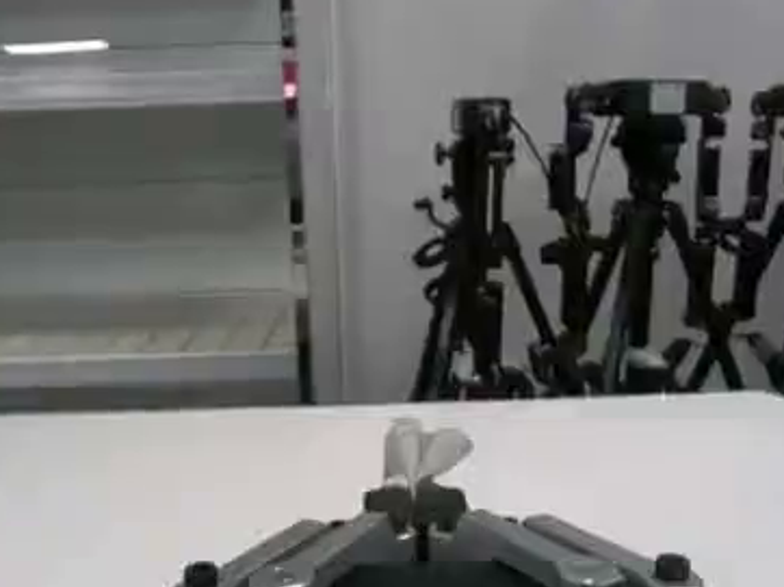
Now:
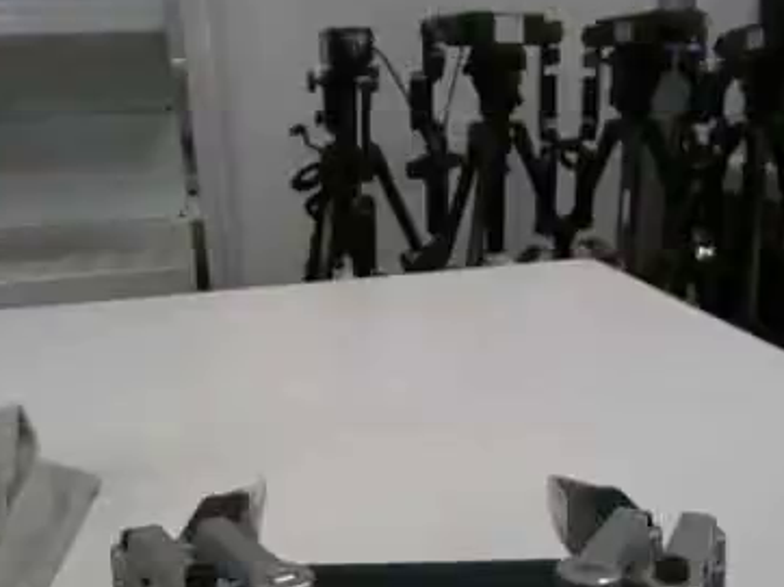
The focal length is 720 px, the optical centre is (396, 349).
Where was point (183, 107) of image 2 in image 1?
[294, 177]
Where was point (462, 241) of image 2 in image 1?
[599, 333]
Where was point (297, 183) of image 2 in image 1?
[419, 258]
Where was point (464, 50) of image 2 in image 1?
[614, 121]
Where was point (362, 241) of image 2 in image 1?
[486, 330]
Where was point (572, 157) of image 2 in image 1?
[734, 240]
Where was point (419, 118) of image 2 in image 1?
[558, 196]
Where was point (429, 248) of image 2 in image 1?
[561, 339]
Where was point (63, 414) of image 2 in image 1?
out of view
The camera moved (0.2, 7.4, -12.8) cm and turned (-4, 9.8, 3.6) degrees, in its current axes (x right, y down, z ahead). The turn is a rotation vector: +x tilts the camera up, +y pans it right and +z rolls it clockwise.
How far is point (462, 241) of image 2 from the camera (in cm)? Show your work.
Match in image 1: (599, 333)
Lens distortion: small
Corrected for the turn = (599, 333) rotated by (4, -9.8, -3.6) degrees = (469, 275)
Disparity in y = 275 - 241 = 34 px
Pixels from centre = 275 - 349 = -74 px
Depth = (focal length * move down - pixels from centre * move ahead) / disparity = (720 * 7.4 - (-74) * (-12.8)) / 34 = (5328 - 947.2) / 34 = 4380.8 / 34 = 128.8 cm
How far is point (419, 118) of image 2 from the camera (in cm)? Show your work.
Match in image 1: (558, 196)
Lens distortion: small
Corrected for the turn = (558, 196) rotated by (4, -9.8, -3.6) degrees = (423, 141)
Disparity in y = 141 - 118 = 23 px
Pixels from centre = 141 - 349 = -208 px
Depth = (focal length * move down - pixels from centre * move ahead) / disparity = (720 * 7.4 - (-208) * (-12.8)) / 23 = (5328 - 2662.4) / 23 = 2665.6 / 23 = 115.9 cm
